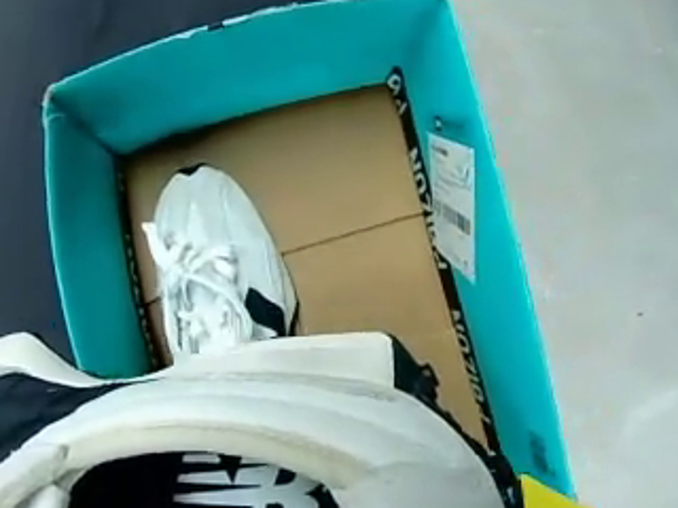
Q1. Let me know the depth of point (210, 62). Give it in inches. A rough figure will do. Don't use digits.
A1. Twelve inches

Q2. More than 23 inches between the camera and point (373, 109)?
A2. No

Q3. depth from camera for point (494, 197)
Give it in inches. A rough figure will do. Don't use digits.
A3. Eleven inches

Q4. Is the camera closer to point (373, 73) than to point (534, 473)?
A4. No

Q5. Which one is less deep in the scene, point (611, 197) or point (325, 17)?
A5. Point (325, 17)

